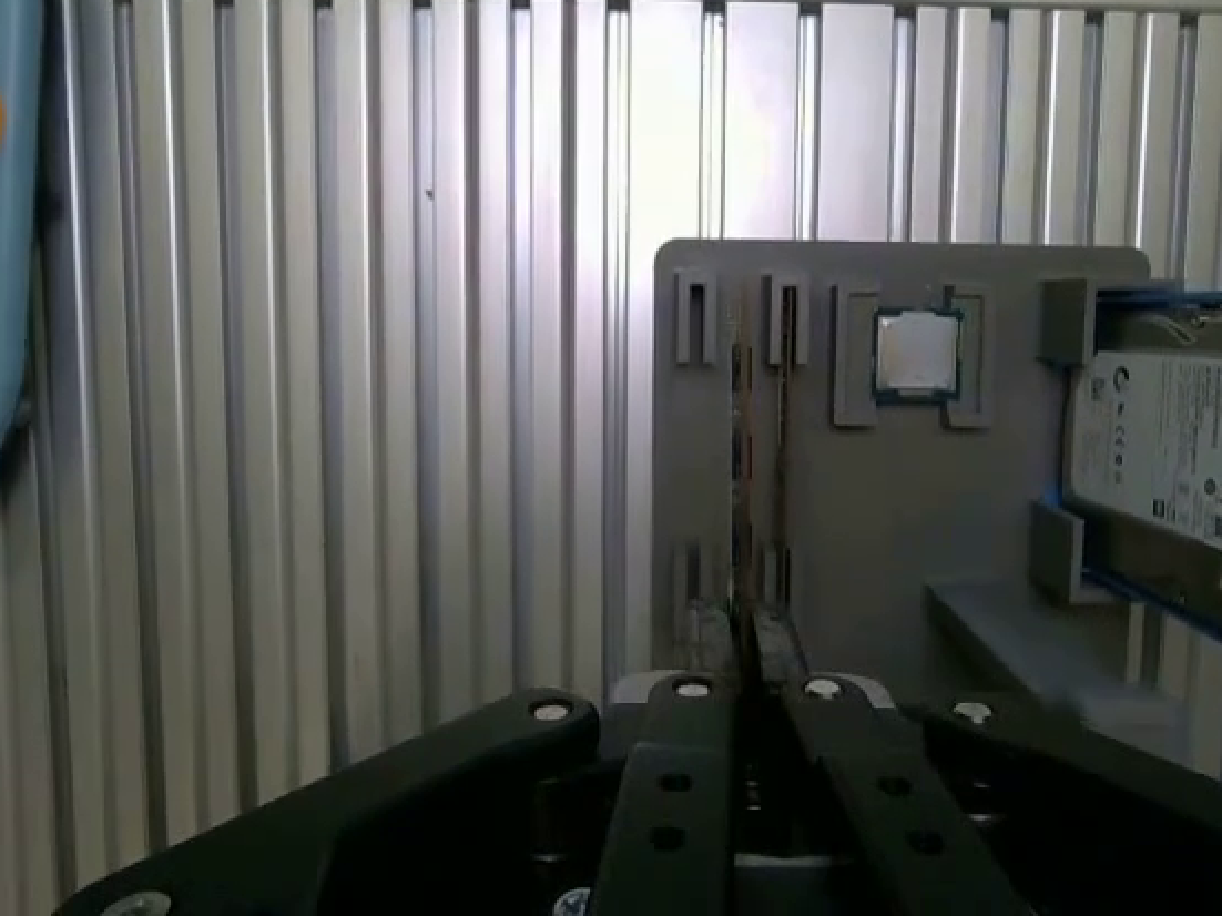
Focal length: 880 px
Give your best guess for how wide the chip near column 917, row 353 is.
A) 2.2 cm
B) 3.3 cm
B
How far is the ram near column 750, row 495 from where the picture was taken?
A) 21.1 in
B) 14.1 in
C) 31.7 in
B
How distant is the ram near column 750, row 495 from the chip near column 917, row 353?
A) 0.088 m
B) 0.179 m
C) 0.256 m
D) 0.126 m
A
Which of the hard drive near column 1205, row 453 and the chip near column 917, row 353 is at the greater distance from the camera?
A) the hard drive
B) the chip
B
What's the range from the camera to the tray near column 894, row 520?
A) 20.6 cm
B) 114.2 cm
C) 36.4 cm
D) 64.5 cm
C
